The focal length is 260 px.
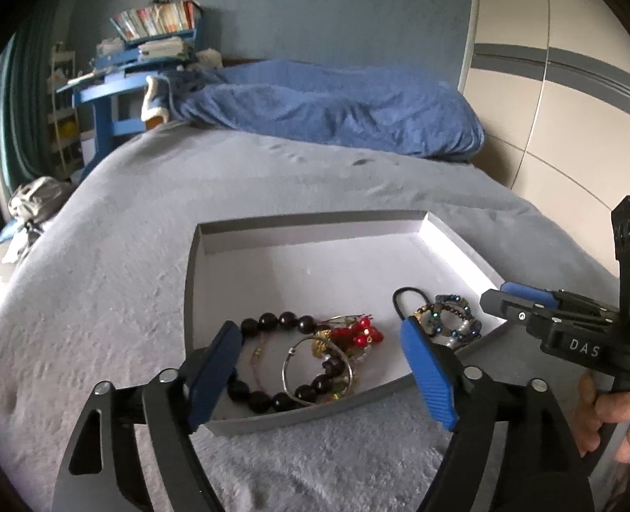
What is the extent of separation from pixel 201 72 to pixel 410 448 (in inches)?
54.36

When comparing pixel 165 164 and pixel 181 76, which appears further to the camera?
pixel 181 76

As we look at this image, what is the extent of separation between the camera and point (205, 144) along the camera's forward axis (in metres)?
0.61

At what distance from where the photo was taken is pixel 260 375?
0.16m

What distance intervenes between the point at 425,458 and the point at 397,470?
0.02 metres

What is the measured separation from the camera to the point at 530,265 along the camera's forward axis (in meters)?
0.33

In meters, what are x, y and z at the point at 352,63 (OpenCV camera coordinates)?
(0.239, -1.289, 1.335)

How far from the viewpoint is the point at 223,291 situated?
0.22 meters

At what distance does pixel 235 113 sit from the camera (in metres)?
0.78

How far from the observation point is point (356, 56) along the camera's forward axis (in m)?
1.30

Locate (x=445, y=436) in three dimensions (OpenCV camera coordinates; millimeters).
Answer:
(89, 124, 126)

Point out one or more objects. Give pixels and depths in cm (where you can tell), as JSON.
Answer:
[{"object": "blue blanket", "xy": [342, 104], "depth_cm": 83.3}, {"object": "black hair tie", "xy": [400, 298]}, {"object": "shallow white box lid", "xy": [309, 228], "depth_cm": 27.8}, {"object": "black bead bracelet", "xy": [280, 321]}, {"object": "grey plush bedspread", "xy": [156, 232], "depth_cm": 27.2}, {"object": "silver ring bangle", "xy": [288, 369]}]

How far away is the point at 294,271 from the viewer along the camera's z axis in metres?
0.25

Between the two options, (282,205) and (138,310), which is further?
(282,205)

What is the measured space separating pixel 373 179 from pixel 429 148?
19.95 inches

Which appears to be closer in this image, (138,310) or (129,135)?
(138,310)

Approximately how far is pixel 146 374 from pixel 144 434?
4.7 cm

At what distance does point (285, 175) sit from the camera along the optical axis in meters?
0.47
